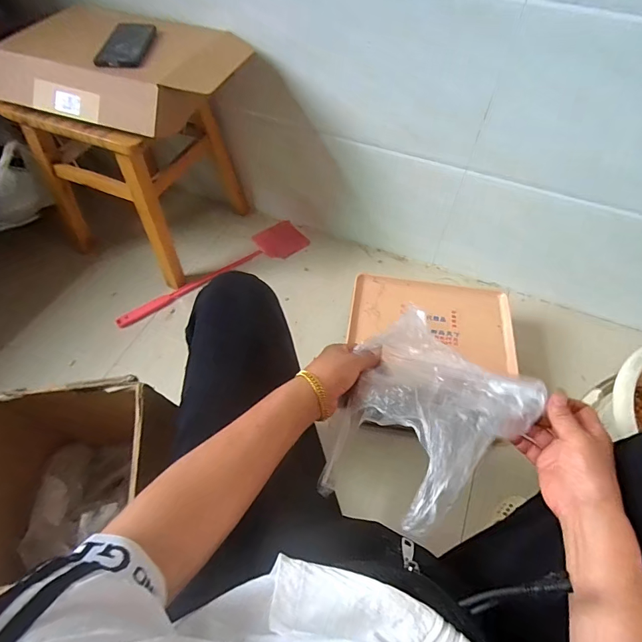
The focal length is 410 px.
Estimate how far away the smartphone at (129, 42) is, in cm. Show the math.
Opposite edges: (94, 64), (155, 26)
Real size parallel to the image plane ~ 13.6 cm
Apparent size = sqrt((155 - 94)**2 + (64 - 26)**2) = 72 px
Distance = focal length * real size / apparent size = 410 * 13.6 / 72 = 77.4 cm
